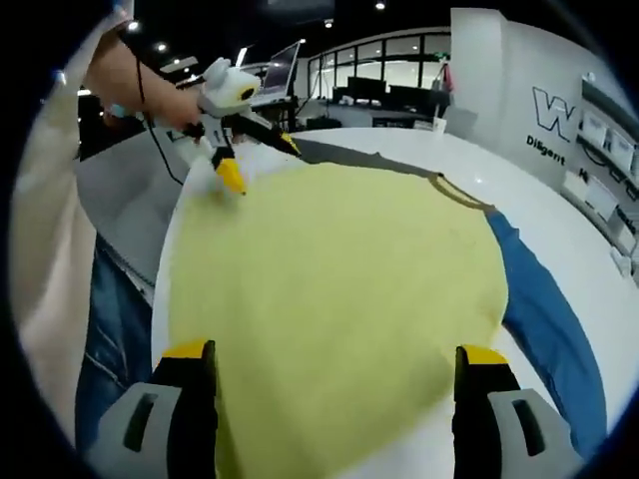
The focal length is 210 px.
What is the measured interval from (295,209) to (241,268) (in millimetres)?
106

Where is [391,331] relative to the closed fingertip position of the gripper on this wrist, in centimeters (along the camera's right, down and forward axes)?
(3.0, 0.1, 0.6)

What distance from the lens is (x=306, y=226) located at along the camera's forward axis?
0.224 meters

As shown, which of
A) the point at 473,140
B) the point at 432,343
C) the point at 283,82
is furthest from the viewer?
the point at 473,140

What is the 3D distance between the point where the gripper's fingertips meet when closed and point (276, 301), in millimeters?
61

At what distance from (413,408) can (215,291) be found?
0.172 metres

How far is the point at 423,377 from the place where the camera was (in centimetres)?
10.7

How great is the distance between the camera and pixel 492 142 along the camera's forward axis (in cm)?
165.0

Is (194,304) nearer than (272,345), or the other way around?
(272,345)

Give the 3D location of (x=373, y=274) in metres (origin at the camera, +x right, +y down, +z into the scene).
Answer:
(0.036, 0.021, 0.173)

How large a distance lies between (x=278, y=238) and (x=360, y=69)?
546.9cm

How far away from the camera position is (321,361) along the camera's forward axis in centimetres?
11.9

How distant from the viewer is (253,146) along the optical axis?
1.730ft

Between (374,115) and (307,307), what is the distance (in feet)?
7.631

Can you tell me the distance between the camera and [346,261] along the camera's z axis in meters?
0.185

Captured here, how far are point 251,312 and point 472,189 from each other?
40.8 centimetres

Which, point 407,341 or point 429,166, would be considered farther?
point 429,166

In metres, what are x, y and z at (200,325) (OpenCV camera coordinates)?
(-0.101, 0.058, 0.133)

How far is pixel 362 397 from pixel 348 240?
0.142 metres

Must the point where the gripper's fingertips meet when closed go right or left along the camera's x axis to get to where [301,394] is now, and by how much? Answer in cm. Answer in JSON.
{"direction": "left", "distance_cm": 2.9}

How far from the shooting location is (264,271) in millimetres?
176

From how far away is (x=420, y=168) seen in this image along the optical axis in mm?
377

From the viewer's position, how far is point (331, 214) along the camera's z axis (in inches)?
9.52

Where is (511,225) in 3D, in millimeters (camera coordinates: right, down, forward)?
(284, -40, 241)

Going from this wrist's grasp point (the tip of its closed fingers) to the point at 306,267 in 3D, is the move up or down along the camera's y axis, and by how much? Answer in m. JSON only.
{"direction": "up", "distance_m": 0.040}

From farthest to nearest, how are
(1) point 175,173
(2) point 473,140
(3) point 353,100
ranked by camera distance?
(3) point 353,100, (2) point 473,140, (1) point 175,173

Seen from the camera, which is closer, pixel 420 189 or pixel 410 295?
pixel 410 295
